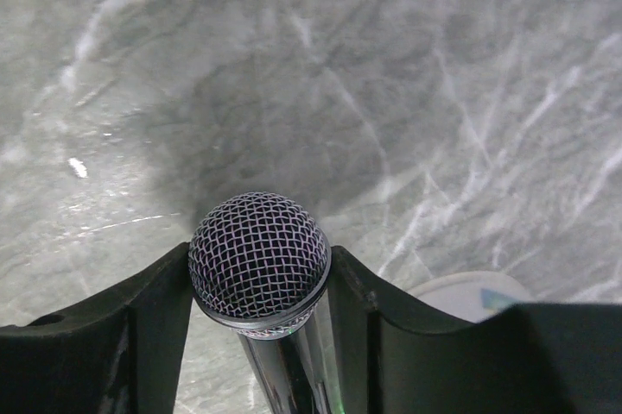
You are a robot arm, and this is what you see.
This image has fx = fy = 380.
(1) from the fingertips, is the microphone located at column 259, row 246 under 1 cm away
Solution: no
